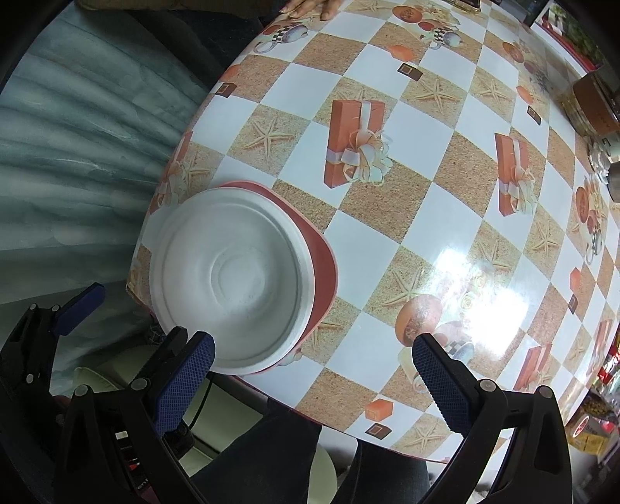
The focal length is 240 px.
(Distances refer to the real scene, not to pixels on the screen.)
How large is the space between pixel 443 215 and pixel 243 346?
275mm

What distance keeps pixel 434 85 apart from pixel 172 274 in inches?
16.83

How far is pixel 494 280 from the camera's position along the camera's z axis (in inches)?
9.60

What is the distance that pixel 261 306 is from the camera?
0.866ft

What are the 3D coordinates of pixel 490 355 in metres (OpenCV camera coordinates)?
(0.252, 0.128, 0.250)

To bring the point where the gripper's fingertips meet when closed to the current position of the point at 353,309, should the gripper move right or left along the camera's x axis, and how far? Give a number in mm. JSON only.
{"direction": "right", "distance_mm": 47}

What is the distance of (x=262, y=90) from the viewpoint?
0.867ft

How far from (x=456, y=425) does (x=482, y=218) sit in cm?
26.8

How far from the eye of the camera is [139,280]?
315 millimetres

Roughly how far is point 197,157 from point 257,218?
0.159 meters

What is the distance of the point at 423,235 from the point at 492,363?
220 millimetres

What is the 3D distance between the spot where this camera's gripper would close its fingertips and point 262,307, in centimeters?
14.7

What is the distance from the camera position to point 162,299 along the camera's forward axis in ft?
0.808

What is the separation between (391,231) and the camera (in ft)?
0.851

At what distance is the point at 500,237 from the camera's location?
0.783 ft

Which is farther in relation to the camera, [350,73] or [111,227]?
[111,227]

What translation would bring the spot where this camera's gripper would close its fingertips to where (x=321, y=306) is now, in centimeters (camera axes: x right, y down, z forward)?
(1.0, 1.0, 13.5)

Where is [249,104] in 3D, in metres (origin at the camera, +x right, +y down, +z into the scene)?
(-0.087, -0.220, 0.269)

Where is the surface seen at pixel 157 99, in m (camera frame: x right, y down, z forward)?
(-0.434, -0.461, 0.443)

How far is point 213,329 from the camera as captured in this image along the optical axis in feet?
0.850

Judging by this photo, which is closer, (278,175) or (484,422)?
(484,422)

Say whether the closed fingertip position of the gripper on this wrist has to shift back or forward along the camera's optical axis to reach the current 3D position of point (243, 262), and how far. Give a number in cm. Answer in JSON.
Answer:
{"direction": "forward", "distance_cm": 13.4}

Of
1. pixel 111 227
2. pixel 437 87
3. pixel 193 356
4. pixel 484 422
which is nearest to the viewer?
pixel 484 422

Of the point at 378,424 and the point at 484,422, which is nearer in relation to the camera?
the point at 484,422

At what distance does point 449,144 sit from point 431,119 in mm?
41

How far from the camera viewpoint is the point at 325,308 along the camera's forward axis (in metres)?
0.266

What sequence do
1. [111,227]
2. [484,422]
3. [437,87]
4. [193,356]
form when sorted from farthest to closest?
[111,227]
[437,87]
[193,356]
[484,422]
